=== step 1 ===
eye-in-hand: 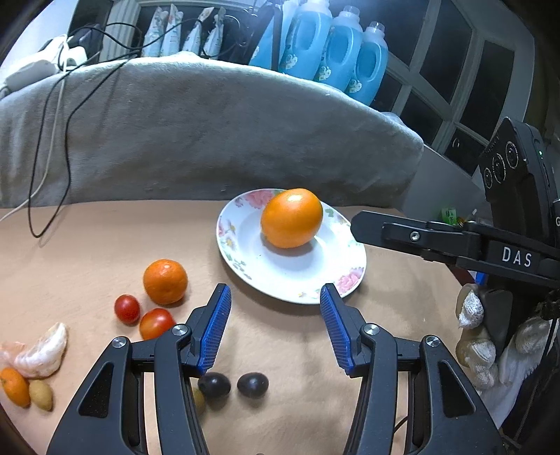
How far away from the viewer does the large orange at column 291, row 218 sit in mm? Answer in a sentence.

I'd estimate 224mm.

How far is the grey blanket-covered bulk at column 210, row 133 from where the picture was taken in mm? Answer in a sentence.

Its depth is about 232mm.

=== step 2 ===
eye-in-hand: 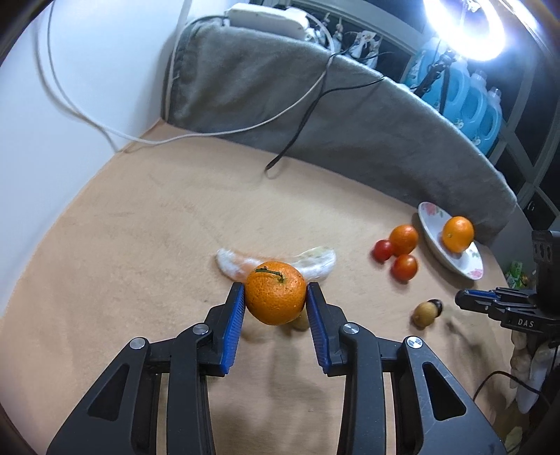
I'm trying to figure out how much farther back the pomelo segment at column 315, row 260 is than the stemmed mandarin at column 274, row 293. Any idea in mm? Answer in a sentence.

My estimate is 75mm.

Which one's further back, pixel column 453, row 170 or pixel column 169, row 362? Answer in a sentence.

I think pixel column 453, row 170.

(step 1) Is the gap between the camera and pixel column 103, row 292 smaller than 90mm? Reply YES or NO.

NO.

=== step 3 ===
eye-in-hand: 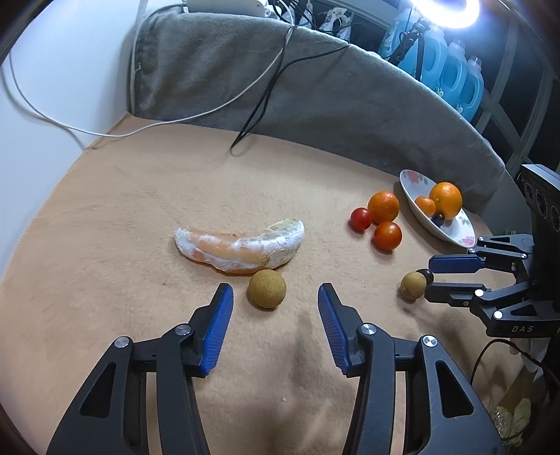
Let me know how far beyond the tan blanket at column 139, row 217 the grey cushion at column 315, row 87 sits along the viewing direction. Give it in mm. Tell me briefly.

Close to 100mm.

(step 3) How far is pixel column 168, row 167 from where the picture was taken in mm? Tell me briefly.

About 213mm.

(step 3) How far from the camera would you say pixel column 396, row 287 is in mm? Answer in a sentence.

That's 182mm.

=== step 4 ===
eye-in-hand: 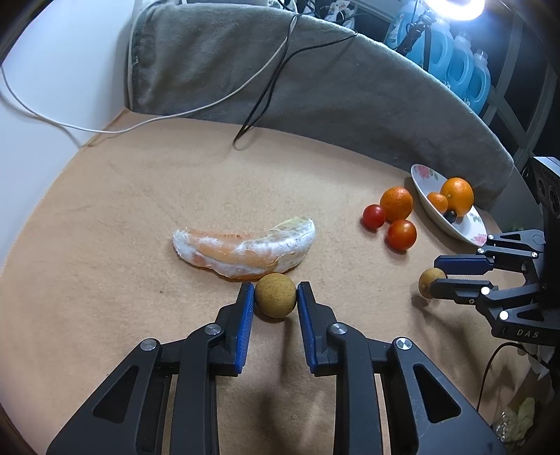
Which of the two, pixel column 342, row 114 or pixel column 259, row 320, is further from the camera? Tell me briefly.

Pixel column 342, row 114, by depth.

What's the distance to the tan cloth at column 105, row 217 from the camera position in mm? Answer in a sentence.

The camera is 137mm from the tan cloth at column 105, row 217.

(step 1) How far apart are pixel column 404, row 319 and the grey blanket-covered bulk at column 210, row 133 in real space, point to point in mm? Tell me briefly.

About 334mm, straight-line.

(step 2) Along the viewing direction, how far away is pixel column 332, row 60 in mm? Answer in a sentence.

That's 223mm.

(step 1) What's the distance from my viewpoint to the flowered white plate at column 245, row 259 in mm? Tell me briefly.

Close to 222mm.

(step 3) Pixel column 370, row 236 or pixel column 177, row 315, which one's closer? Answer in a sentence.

The closer one is pixel column 177, row 315.

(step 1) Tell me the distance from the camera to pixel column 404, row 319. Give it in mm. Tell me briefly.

Looks like 222mm.

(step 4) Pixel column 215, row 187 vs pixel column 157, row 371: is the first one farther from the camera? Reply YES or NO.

YES.

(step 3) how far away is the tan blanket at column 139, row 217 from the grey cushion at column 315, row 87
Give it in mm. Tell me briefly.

About 283mm.

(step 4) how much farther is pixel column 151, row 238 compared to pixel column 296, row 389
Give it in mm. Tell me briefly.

41mm.

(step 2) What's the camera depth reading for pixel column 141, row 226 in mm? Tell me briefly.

Somewhere near 168mm.

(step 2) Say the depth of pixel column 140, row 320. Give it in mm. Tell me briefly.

Close to 116mm.

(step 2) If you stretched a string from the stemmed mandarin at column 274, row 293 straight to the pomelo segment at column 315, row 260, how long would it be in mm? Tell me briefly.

Just about 82mm.

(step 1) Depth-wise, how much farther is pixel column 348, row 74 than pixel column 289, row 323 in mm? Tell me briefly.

Estimated 226mm.

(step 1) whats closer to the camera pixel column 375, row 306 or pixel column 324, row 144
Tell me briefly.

Going with pixel column 375, row 306.

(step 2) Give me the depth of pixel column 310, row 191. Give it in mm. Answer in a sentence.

That's 284mm.

